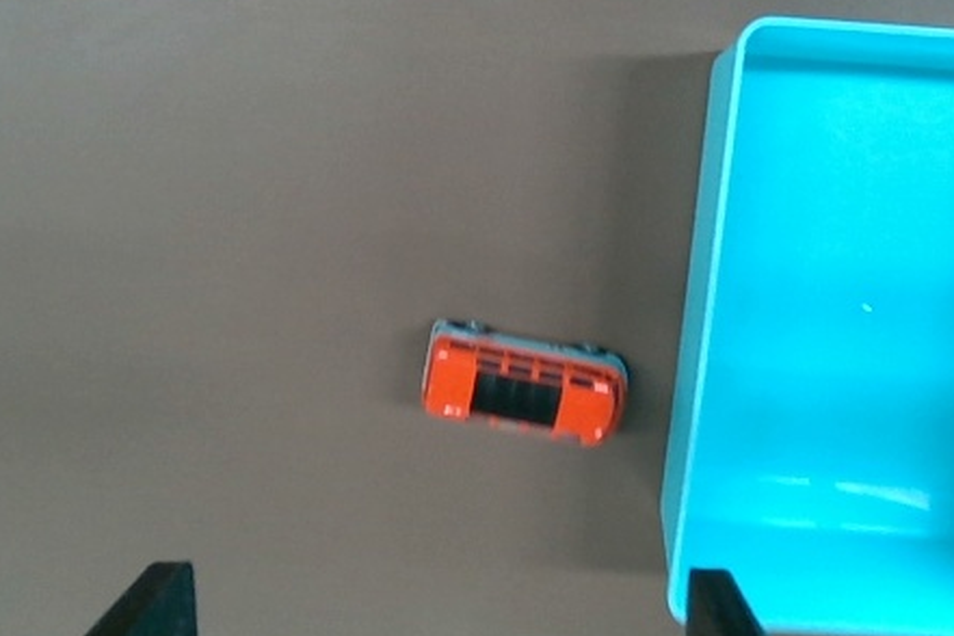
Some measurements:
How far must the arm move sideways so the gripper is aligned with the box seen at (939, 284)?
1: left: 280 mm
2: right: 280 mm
2

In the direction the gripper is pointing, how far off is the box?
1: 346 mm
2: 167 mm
1

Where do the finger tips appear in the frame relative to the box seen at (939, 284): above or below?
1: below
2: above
1

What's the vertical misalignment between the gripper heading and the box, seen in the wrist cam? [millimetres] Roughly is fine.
Up: 18 mm.

